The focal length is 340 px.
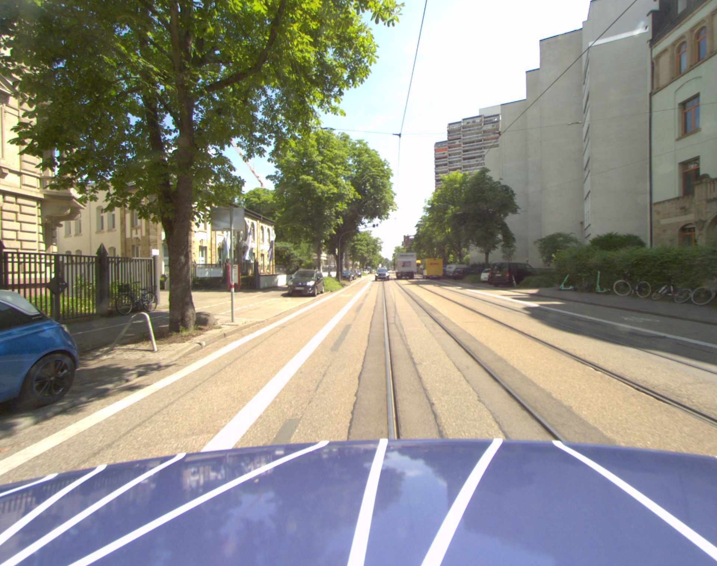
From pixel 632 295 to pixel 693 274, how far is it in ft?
9.94

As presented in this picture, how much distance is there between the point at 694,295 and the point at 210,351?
1529 cm

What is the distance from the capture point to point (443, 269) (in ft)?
146

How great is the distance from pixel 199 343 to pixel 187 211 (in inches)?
122

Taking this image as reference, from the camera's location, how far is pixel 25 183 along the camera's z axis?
14.8 m

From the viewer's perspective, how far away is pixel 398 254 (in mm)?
43299

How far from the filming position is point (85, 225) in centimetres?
3136

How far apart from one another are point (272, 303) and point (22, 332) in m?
12.7

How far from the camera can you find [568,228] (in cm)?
3311

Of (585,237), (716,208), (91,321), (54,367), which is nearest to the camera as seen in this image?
(54,367)

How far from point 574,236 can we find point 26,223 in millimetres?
40133

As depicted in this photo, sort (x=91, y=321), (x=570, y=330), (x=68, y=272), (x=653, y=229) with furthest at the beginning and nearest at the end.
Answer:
(x=653, y=229) → (x=68, y=272) → (x=91, y=321) → (x=570, y=330)

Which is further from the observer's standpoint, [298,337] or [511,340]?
[298,337]

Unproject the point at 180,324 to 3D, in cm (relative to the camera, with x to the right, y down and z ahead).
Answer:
(-404, 95, 816)

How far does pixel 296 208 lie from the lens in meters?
23.6

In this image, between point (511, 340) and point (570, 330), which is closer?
point (511, 340)

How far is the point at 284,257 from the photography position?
55.9 m

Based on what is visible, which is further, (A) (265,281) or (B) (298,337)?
(A) (265,281)

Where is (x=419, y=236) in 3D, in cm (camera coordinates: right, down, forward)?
(1429, -1064, 7574)

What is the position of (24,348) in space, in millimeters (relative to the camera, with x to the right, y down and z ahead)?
(-3826, 741, 4248)

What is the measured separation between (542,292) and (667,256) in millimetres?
7615

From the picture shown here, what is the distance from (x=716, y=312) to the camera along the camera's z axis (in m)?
9.74

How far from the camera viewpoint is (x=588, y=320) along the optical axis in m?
9.95
